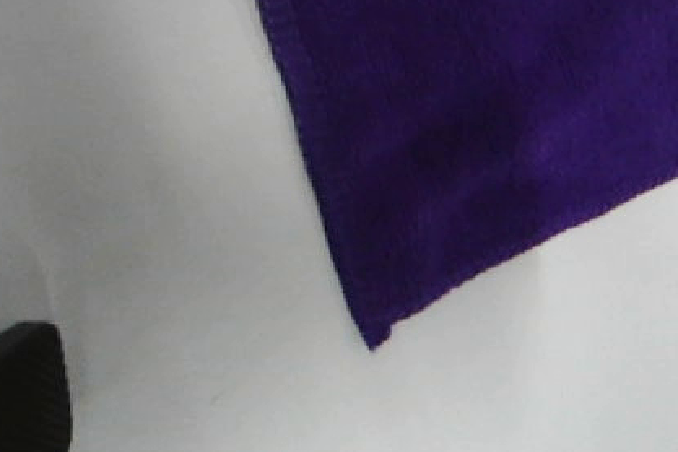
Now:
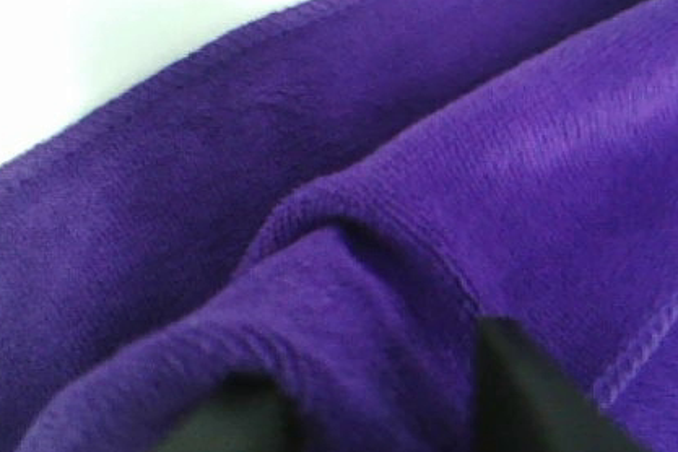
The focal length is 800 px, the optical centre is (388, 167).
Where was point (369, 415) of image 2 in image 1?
out of view
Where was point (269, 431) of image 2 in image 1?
on the gripper
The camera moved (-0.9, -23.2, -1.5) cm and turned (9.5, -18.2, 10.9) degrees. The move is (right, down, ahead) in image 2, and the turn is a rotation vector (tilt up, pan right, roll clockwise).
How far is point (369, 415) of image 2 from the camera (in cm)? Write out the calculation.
In image 1: out of view, so can't triangulate
Estimated depth: about 10.5 cm
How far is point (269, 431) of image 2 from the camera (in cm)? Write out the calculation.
In image 1: it moves with the camera, so can't triangulate
Estimated depth: about 9.0 cm
